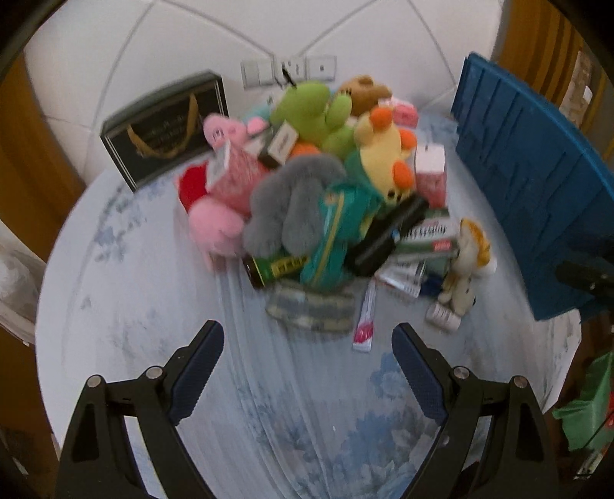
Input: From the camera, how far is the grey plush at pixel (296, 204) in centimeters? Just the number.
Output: 25.0
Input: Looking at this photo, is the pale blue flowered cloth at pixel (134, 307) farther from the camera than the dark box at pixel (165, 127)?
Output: No.
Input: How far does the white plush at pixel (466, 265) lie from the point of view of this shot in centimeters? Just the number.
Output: 26.4
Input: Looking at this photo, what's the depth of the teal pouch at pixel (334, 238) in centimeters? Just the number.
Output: 25.4
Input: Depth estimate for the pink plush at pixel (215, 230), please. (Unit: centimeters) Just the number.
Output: 27.0
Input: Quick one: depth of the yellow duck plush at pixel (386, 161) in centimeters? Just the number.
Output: 28.4
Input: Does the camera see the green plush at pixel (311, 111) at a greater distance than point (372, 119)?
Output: Yes.
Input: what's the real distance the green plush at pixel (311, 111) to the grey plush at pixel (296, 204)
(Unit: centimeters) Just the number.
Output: 19.0
